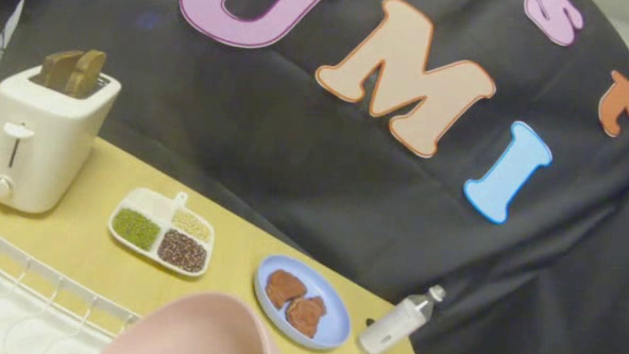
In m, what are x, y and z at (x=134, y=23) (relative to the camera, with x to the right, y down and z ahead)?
(-0.387, -0.439, 0.659)

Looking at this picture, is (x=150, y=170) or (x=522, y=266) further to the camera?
(x=522, y=266)

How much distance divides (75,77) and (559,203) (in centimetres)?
119.3

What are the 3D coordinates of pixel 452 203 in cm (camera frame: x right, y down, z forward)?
(36.0, 6.4, 86.5)

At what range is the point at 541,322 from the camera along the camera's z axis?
82.4 cm

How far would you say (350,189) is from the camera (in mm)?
840

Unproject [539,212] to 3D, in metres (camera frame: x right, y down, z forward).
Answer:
(0.669, 0.072, 0.879)

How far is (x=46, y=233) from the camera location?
348 mm

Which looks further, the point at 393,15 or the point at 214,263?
the point at 393,15

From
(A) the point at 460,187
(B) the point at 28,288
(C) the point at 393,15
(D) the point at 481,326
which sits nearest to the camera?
(B) the point at 28,288

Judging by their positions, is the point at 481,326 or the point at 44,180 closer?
the point at 44,180

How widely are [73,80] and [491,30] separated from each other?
2.972 ft

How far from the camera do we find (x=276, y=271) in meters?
0.582

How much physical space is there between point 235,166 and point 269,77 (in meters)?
0.251

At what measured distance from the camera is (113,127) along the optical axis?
2.422 feet

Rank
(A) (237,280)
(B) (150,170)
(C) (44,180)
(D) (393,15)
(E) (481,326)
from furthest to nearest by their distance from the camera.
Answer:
(E) (481,326)
(D) (393,15)
(B) (150,170)
(A) (237,280)
(C) (44,180)

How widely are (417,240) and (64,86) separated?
856 mm

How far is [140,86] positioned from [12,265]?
1.914ft

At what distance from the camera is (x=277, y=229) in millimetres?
855

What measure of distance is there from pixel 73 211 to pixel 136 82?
1.420ft

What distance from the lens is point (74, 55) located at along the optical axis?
1.256 feet

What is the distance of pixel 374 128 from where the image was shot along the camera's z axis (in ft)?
2.634

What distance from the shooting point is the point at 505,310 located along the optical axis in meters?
0.942
